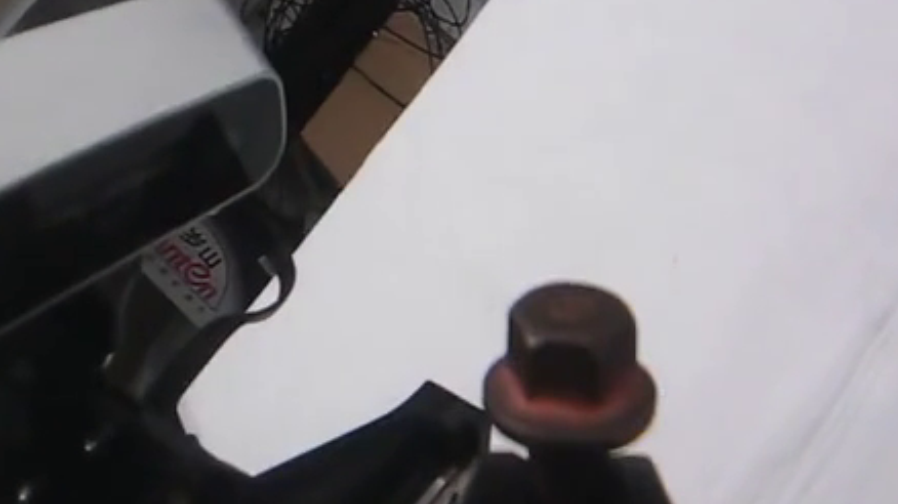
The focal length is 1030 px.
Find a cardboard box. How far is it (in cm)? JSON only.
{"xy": [357, 113], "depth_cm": 170.2}
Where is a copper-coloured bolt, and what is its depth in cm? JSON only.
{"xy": [573, 384], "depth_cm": 9.3}
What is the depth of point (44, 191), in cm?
13.5
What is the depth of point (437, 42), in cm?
170.2
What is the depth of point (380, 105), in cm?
168.7
